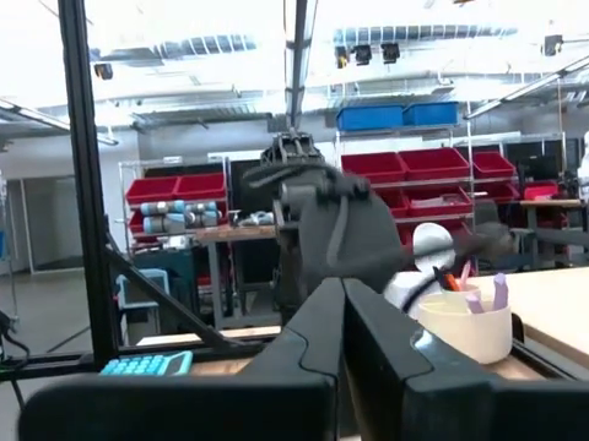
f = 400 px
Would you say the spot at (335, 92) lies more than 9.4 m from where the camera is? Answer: no
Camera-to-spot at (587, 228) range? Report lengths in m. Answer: about 2.90 m
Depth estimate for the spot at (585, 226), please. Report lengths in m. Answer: about 2.91 m
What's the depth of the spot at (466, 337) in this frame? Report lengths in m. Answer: about 0.56 m
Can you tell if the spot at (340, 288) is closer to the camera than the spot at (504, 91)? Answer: yes
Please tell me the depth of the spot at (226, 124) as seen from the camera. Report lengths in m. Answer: about 4.88 m
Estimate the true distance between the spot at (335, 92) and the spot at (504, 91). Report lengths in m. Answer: about 1.94 m
